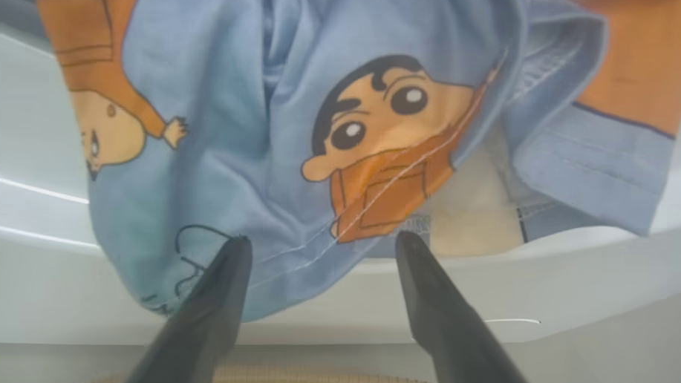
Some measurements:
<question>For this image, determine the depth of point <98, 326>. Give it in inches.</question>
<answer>9.0</answer>
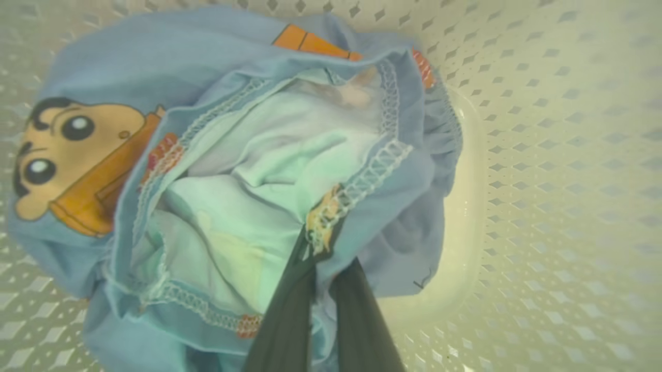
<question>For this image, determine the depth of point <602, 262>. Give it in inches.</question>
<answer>5.2</answer>
